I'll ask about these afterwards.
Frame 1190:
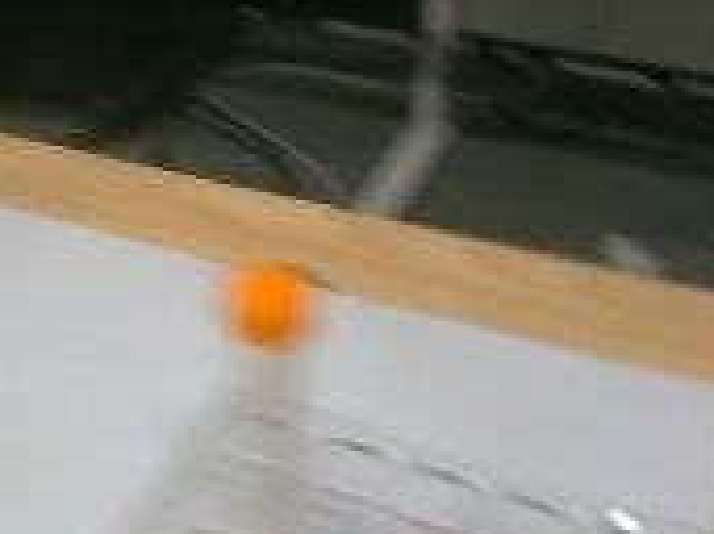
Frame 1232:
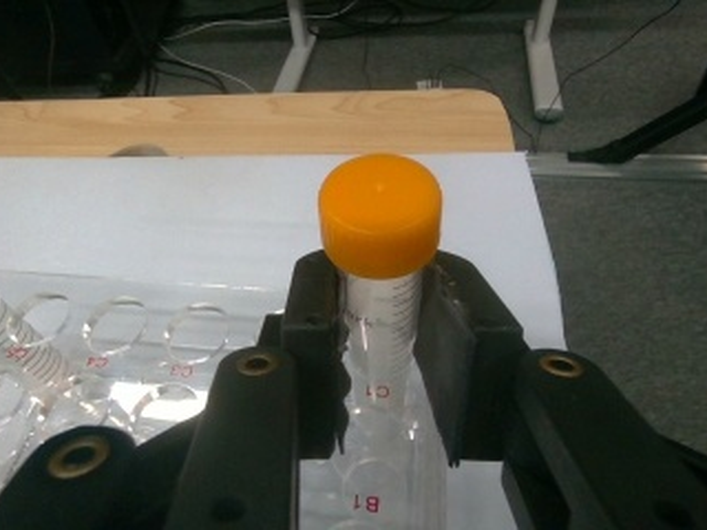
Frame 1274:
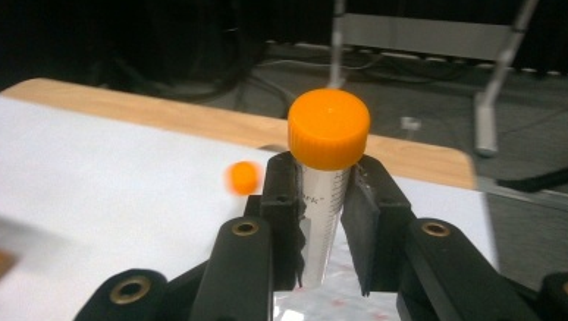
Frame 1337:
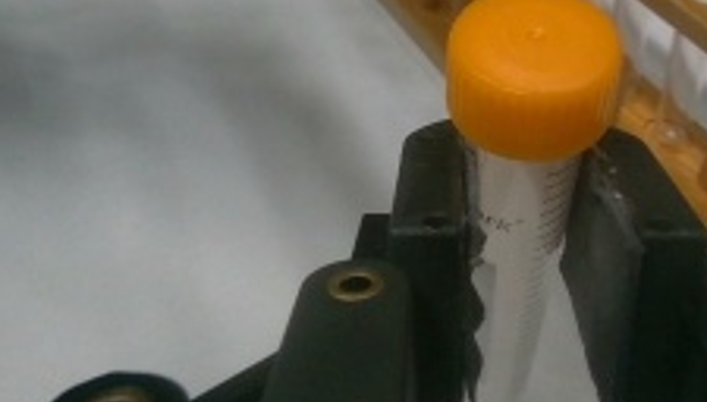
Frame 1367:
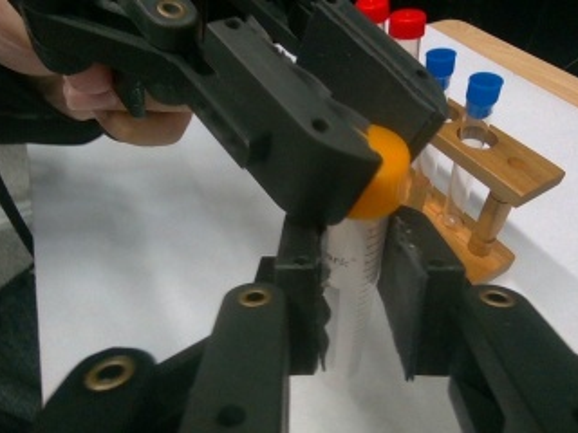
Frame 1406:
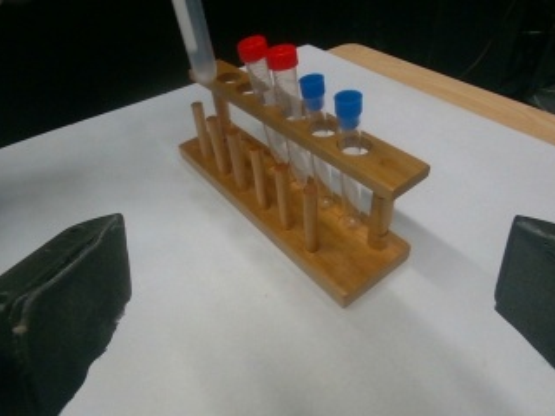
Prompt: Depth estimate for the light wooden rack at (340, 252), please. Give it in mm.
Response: approximately 271 mm

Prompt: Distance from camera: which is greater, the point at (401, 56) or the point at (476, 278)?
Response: the point at (401, 56)

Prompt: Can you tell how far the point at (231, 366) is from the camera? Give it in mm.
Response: approximately 229 mm

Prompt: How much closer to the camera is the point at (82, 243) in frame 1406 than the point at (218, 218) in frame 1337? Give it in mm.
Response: 198 mm

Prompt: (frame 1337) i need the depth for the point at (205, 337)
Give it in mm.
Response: approximately 241 mm

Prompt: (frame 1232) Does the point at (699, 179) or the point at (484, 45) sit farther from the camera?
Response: the point at (484, 45)

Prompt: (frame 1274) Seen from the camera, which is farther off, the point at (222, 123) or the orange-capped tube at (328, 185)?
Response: the point at (222, 123)

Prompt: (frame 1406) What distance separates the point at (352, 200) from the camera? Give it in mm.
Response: approximately 271 mm

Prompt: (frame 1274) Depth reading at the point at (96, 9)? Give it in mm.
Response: approximately 1380 mm

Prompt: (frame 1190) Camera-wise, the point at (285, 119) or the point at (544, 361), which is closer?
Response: the point at (544, 361)

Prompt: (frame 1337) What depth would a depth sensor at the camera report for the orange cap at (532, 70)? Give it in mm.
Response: approximately 66 mm

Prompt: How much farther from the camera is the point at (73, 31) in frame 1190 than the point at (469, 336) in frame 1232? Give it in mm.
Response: 1519 mm

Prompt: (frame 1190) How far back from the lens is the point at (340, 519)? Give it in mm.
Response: approximately 311 mm

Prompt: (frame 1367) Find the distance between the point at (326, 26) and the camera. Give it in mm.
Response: approximately 90 mm

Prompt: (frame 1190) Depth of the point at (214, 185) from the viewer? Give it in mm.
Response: approximately 520 mm

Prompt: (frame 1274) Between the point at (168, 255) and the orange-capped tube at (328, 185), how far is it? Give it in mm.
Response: approximately 259 mm

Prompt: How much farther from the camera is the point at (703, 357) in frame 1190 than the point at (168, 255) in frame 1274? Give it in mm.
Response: 132 mm

